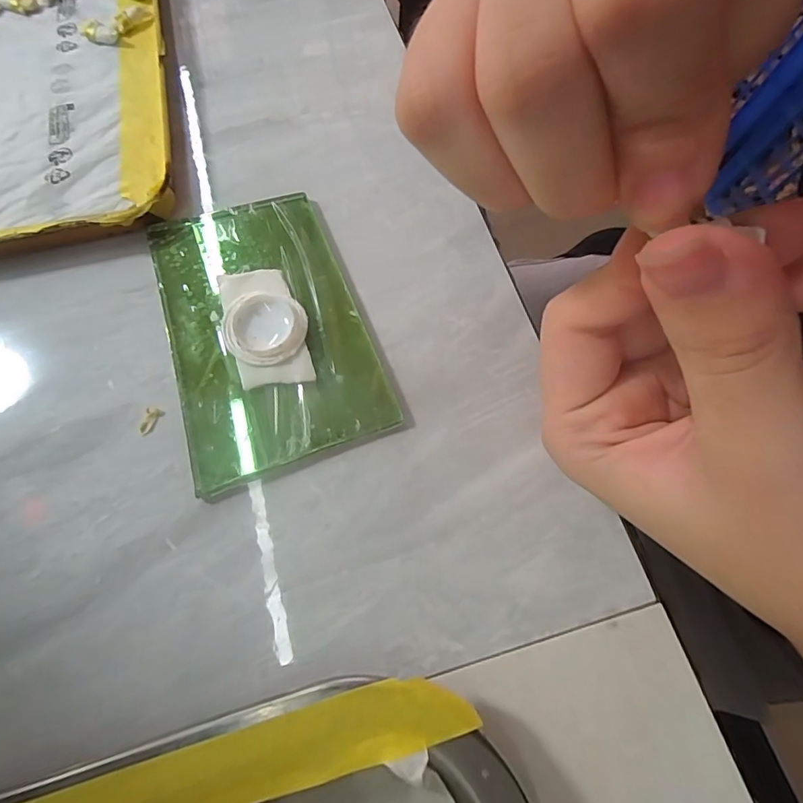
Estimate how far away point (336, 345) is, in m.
0.17
